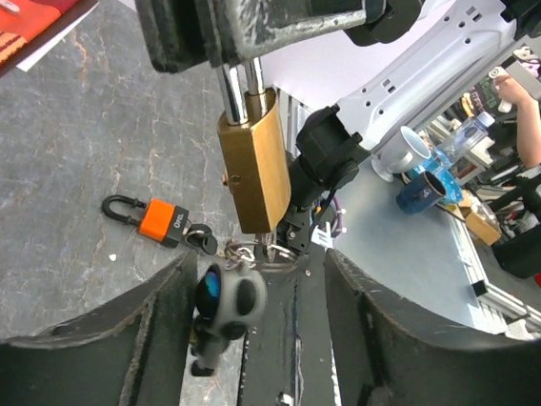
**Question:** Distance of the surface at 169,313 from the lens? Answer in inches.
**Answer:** Approximately 4.1 inches

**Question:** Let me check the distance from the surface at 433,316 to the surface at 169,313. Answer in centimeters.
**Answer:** Approximately 6.9 centimeters

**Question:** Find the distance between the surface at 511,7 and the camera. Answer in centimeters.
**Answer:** Approximately 36.8 centimeters

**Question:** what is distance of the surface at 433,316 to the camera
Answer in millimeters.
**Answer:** Approximately 83 millimeters

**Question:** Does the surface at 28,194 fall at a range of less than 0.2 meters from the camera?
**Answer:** No

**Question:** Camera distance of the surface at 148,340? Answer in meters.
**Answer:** Approximately 0.086 meters

